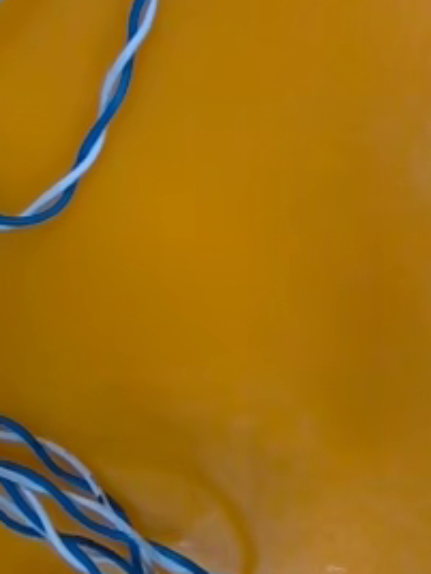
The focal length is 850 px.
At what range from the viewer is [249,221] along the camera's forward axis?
0.348ft

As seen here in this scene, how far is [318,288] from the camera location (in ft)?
0.360

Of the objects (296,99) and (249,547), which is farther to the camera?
(249,547)

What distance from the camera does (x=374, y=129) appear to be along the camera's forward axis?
0.335ft

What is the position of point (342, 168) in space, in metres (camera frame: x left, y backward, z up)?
(-0.015, -0.104, 0.015)

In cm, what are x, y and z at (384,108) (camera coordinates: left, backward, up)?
(-2.0, -10.1, 2.2)

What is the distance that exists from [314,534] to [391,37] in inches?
2.77

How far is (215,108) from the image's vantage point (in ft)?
0.329

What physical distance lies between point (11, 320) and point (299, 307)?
3.7 cm

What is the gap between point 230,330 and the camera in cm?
11.1

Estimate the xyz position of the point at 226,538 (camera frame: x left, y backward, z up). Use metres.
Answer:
(-0.001, -0.124, -0.036)

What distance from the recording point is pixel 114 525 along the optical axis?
12.0cm

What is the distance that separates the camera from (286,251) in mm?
108

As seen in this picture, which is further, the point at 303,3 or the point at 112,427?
the point at 112,427

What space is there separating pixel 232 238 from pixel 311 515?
43mm

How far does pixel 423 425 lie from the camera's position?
0.387 feet

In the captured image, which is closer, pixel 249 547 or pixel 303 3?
pixel 303 3

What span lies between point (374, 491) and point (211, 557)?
2.5 centimetres

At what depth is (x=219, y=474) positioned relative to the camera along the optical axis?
120mm
